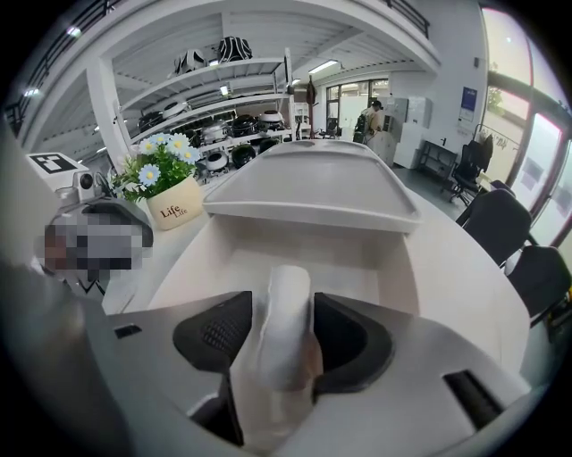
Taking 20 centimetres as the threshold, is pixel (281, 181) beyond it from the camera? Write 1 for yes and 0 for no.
0
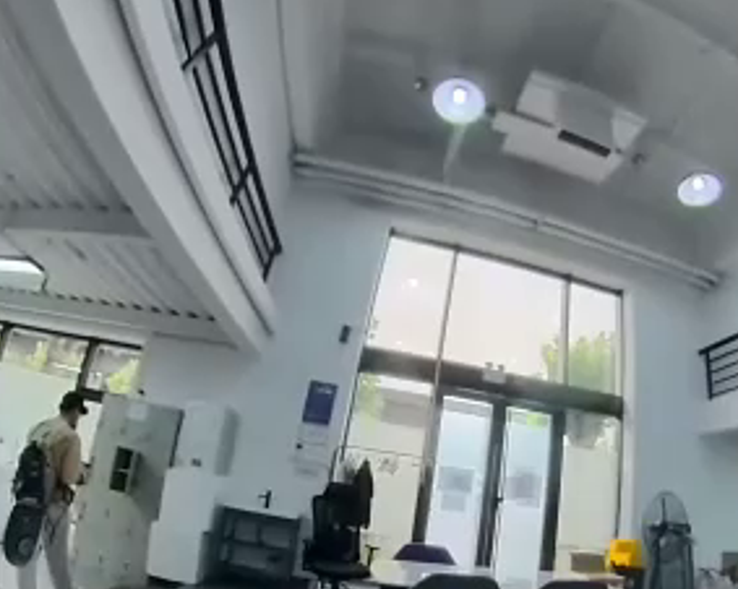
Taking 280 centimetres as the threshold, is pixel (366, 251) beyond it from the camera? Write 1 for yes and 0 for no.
1
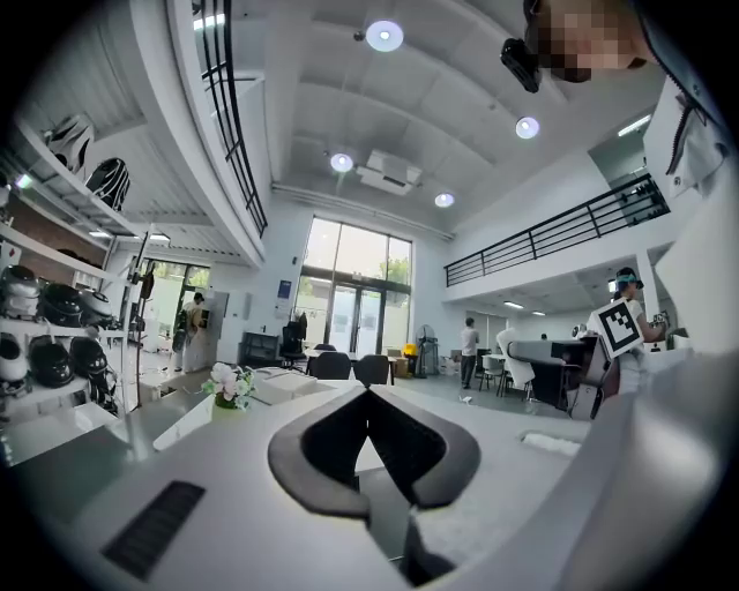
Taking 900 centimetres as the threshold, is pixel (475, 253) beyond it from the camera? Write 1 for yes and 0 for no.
0
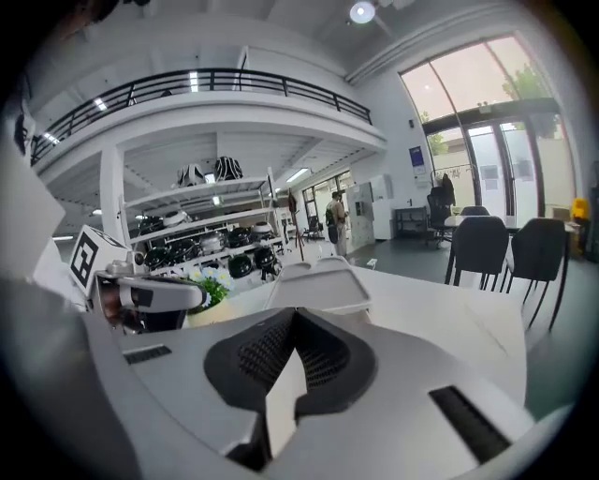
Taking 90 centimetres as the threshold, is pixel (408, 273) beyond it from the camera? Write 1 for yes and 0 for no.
1
